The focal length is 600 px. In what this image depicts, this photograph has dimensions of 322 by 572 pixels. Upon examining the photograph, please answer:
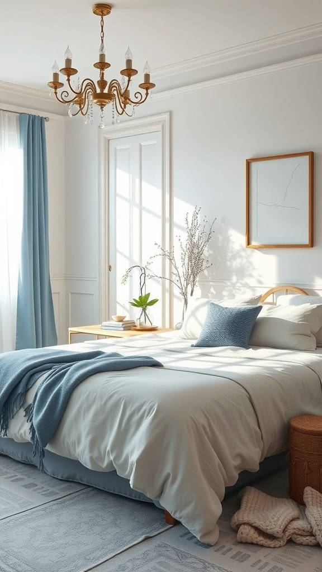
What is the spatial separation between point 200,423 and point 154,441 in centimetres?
23

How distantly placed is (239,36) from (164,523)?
11.7 feet

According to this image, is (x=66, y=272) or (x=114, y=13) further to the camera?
(x=66, y=272)

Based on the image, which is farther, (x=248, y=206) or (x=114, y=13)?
(x=248, y=206)

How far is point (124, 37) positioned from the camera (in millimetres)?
4629

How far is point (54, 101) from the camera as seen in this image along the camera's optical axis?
21.0 ft

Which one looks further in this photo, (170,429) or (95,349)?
(95,349)

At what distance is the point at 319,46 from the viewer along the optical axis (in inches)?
179

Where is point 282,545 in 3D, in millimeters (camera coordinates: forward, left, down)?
(2592, -521, 1118)

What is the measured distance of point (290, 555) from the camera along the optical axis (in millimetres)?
2516

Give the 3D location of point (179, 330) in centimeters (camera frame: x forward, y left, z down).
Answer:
(500, -15, 37)

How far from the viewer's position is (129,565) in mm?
2404

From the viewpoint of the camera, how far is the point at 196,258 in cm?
529

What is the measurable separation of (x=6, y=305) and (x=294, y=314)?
10.1 ft

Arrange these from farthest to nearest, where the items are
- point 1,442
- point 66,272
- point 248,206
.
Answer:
point 66,272, point 248,206, point 1,442

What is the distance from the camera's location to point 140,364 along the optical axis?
10.9ft

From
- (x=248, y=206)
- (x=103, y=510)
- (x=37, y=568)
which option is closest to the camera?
(x=37, y=568)

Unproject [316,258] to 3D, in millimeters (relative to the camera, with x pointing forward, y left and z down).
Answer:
(4617, -1190, -212)

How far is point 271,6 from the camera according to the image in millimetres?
4039

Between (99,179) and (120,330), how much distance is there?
6.11ft

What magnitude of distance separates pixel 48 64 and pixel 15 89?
32.3 inches

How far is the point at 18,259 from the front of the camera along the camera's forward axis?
6082 mm

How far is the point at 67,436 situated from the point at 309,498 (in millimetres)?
1224
